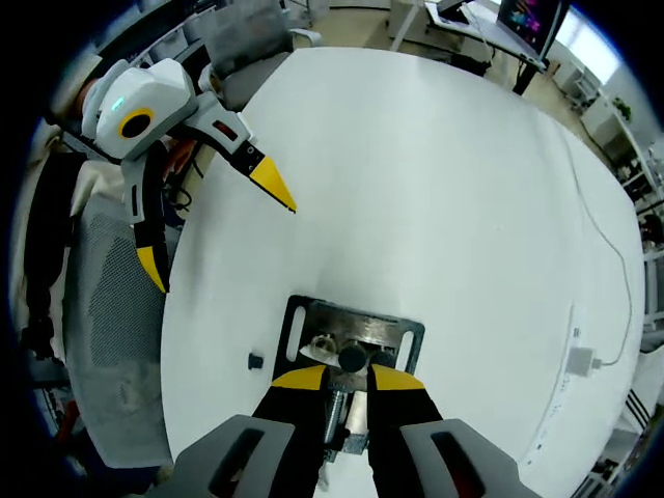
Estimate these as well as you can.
Q: Where along the depth axis is the surface at (286, 193), counting from the camera?
A. 11.0 centimetres
B. 15.8 centimetres
C. 7.7 centimetres
A: B
Q: Let me know the depth of the surface at (433, 281).
A. 20.7 centimetres
B. 41.7 centimetres
C. 83.8 centimetres
A: A
Q: How far is the surface at (434, 306) from me, looking through this camera?
A. 20.3 centimetres
B. 40.5 centimetres
C. 80.8 centimetres
A: A
Q: What's the depth of the surface at (209, 404) in this frame?
A. 33.6 centimetres
B. 11.1 centimetres
C. 6.4 centimetres
D. 19.3 centimetres
A: D
Q: Can you estimate how far the surface at (399, 213) is from the surface at (433, 281)?
A. 7.9 centimetres
B. 12.7 centimetres
C. 4.9 centimetres
A: A
Q: Could you work out the distance between the surface at (171, 263) and the surface at (286, 193)?
A. 48.6 centimetres
B. 15.3 centimetres
C. 33.1 centimetres
D. 22.5 centimetres
A: D
Q: Pick the nearer of the surface at (171, 263) and the surface at (449, 307).
A. the surface at (449, 307)
B. the surface at (171, 263)
A: A
